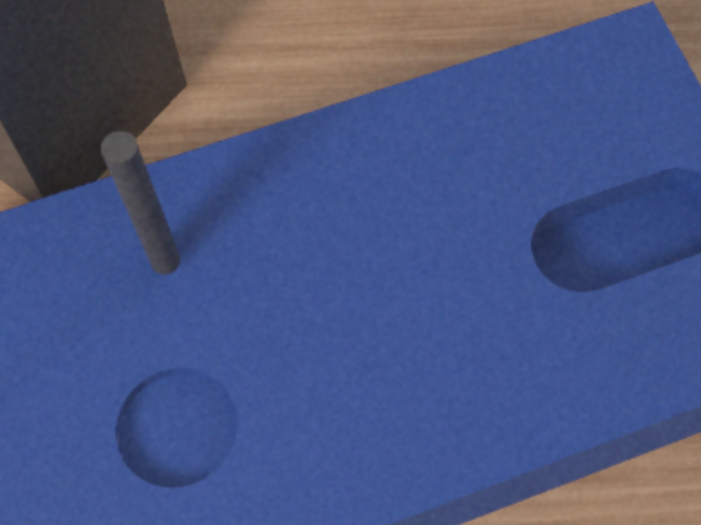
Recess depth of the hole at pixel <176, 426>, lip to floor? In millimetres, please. around 4 mm
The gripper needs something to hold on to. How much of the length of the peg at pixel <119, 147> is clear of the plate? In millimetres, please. around 53 mm
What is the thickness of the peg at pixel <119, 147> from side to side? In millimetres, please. around 7 mm
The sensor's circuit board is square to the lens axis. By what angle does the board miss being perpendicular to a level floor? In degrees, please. around 67°
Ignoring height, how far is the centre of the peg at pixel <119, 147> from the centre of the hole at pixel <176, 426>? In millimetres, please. around 37 mm
